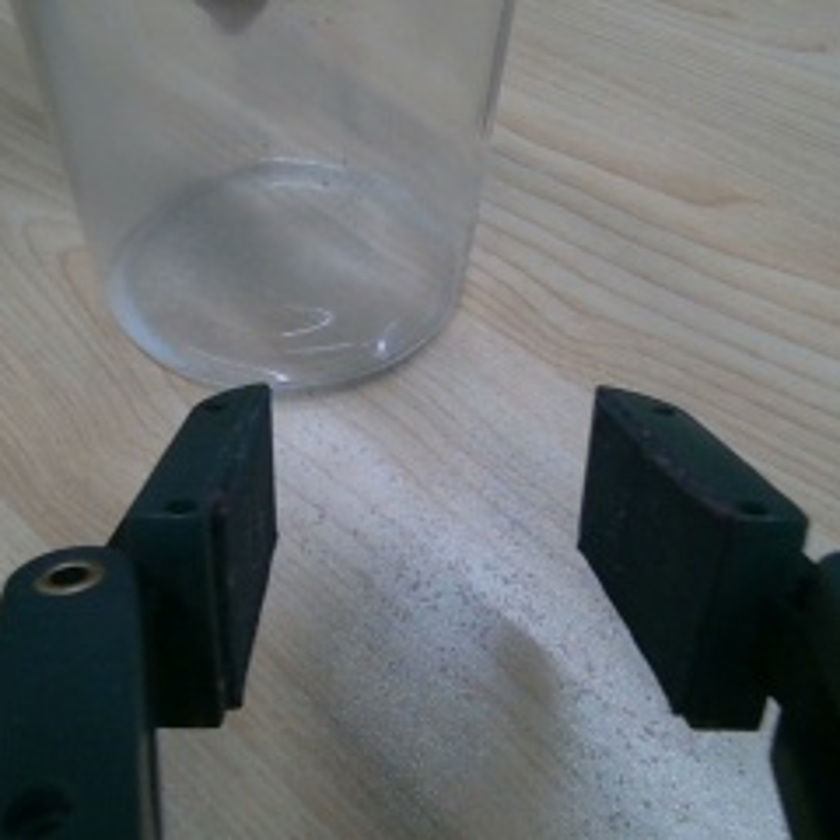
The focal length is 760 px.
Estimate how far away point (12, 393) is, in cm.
14.5
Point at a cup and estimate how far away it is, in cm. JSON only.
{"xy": [271, 124], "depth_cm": 10.2}
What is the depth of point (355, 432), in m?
0.142
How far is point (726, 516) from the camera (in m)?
0.072
